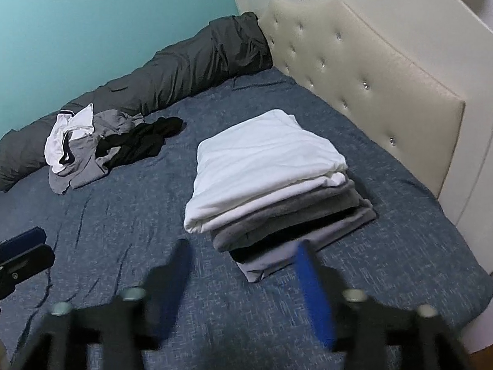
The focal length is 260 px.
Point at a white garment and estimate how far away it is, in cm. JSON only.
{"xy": [264, 161], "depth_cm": 40.0}
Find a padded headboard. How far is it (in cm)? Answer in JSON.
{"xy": [321, 45], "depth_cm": 59.9}
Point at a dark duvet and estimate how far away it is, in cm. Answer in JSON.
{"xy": [243, 356], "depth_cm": 32.0}
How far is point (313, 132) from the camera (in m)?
0.654
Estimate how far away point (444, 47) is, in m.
0.259
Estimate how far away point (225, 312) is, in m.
0.389
